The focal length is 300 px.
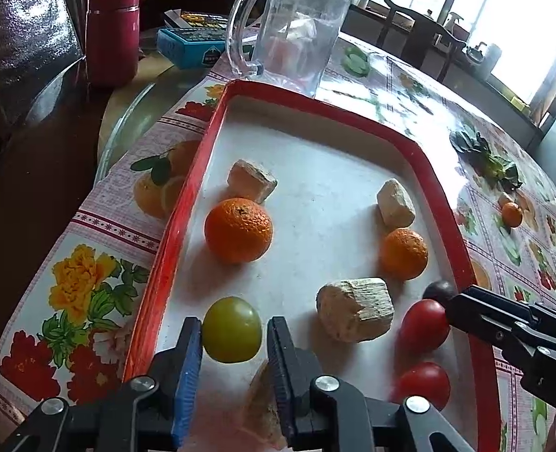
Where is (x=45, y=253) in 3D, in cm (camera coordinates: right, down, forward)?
(-15.4, 1.6, 15.8)

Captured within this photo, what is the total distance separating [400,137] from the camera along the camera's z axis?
295mm

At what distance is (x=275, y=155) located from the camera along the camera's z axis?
0.244 metres

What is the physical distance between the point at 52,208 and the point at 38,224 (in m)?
0.018

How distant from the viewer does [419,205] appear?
0.888 ft

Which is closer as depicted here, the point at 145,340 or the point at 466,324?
the point at 145,340

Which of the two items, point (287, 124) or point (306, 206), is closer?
point (306, 206)

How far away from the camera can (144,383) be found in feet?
0.231

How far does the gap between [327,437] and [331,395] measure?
0.040 feet

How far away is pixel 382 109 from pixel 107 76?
0.371 m

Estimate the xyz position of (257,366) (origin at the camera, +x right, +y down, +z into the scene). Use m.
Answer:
(-0.008, 0.067, 0.134)

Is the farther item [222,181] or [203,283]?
[222,181]

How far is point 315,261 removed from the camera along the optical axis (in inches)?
7.38

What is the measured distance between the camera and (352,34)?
4.258 feet

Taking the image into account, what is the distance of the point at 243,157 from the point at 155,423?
197 mm

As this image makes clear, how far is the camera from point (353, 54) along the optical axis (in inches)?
17.36

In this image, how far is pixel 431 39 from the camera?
1.166 m
